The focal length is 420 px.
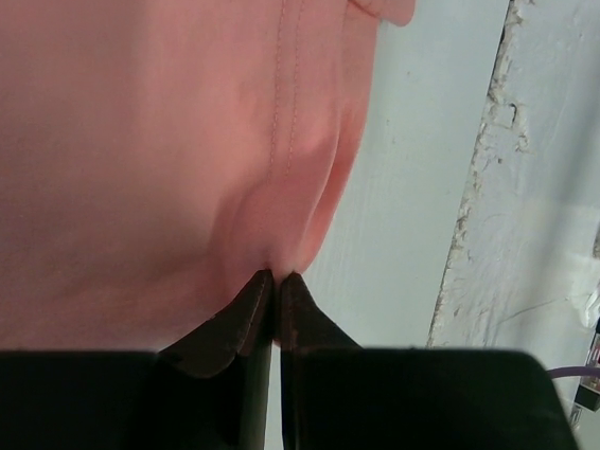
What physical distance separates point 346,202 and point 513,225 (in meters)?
0.198

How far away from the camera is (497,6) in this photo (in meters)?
0.236

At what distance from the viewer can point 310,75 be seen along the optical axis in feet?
0.513

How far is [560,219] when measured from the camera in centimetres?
39.9

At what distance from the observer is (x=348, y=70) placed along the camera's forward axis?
6.55 inches

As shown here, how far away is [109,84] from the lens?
11.7 centimetres

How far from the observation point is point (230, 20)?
0.446 feet

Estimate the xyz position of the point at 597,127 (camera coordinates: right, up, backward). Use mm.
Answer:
(287, 94, -400)

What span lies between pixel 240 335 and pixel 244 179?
76 mm

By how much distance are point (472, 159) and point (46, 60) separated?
0.231m

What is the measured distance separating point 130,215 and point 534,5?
27.4 cm

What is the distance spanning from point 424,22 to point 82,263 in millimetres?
182

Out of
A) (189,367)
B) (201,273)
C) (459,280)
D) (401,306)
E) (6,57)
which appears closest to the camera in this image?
(189,367)

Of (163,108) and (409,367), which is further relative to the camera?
(163,108)

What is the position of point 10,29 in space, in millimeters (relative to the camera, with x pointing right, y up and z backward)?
(-69, 47, -98)

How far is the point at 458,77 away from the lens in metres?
0.229

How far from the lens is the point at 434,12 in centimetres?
20.1

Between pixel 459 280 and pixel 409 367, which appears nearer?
pixel 409 367

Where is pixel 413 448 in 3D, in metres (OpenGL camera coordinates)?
(0.008, -0.016, -0.029)

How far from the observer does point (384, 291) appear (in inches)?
9.18

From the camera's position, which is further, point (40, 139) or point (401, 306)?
point (401, 306)

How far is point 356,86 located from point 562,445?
0.158m

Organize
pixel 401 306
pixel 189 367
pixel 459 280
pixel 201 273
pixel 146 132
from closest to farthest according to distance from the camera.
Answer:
pixel 189 367, pixel 146 132, pixel 201 273, pixel 401 306, pixel 459 280
